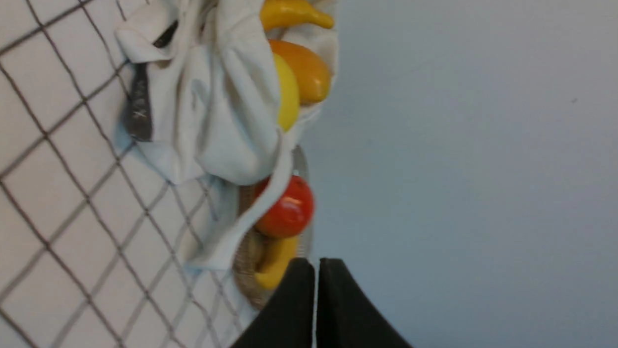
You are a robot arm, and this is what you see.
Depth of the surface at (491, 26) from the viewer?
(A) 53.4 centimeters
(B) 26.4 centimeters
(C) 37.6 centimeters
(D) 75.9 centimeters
A
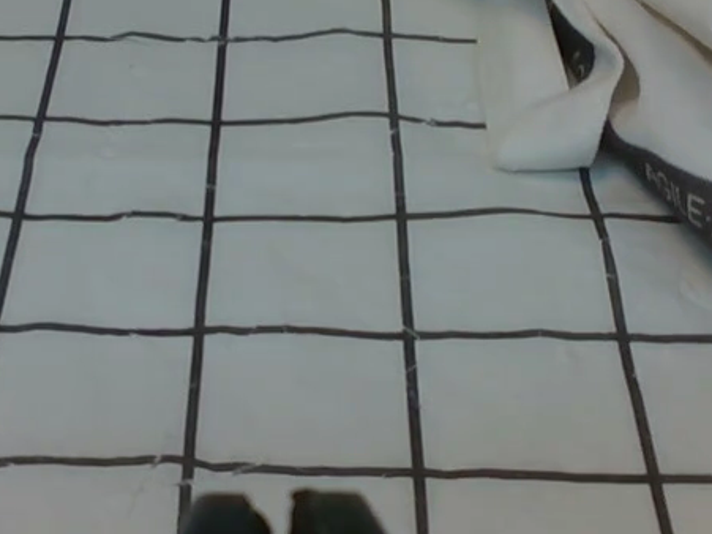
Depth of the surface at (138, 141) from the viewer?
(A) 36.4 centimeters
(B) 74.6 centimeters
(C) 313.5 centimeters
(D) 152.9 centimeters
A
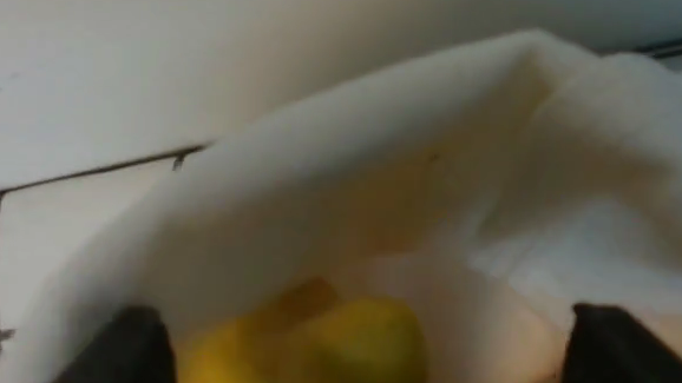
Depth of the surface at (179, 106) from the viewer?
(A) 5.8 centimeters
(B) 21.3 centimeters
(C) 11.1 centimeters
B
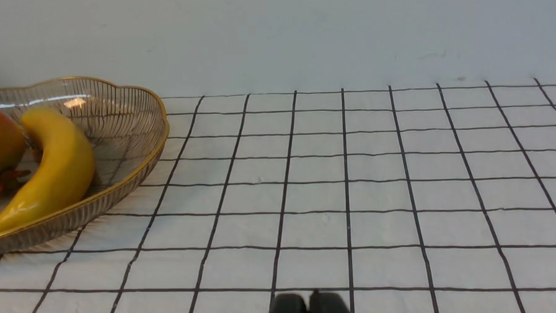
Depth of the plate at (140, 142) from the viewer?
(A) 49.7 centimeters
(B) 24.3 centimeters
A
